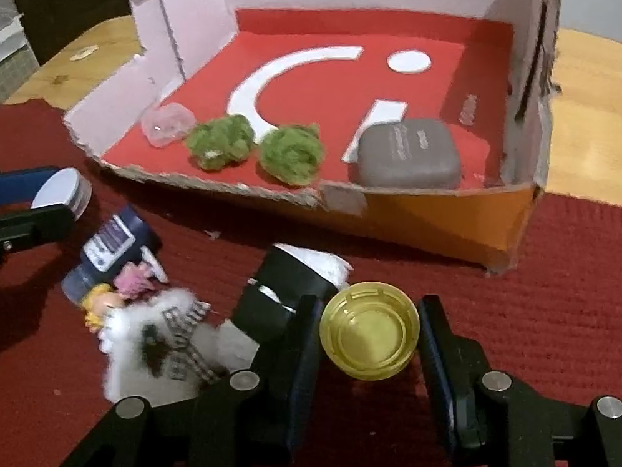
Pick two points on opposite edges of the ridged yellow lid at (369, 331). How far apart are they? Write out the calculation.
Real size ~ 3.1 cm
Edge pixels: (369, 281), (369, 381)
Apparent size = 381 - 281 = 100 px
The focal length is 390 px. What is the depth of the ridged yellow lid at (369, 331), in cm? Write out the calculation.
Depth = focal length * real size / apparent size = 390 * 3.1 / 100 = 12.1 cm
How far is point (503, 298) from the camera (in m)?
0.160
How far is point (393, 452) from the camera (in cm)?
12.4
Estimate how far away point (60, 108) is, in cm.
33.3
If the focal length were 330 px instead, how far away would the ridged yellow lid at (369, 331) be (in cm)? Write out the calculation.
Depth = focal length * real size / apparent size = 330 * 3.1 / 100 = 10.2 cm
